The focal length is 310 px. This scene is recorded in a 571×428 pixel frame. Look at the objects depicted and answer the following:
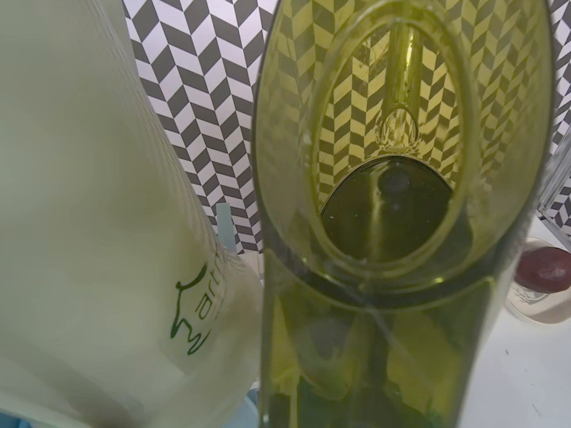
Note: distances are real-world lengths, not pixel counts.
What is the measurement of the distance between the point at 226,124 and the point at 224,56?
0.267 feet

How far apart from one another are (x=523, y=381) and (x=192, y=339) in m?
0.51

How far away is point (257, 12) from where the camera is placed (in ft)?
1.12

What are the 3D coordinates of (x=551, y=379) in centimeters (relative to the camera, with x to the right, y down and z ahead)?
(38.2, 22.2, 42.6)

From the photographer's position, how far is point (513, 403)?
413 millimetres

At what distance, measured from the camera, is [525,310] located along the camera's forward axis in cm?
48.9

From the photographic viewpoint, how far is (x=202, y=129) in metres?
0.42

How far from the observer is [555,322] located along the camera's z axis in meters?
0.47

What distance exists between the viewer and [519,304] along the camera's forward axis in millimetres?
495

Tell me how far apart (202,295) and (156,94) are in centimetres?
31.1

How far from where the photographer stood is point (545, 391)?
0.42 meters

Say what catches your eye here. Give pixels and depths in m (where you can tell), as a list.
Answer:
- cream jug (8, 145)
- translucent olive-green jug (399, 169)
- small dish (564, 308): 0.486 m
- dark red fruit (546, 268): 0.477 m

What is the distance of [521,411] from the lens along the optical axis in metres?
0.41

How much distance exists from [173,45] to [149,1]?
0.04m

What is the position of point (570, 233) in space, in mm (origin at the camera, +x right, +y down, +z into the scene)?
(588, 37, 612)
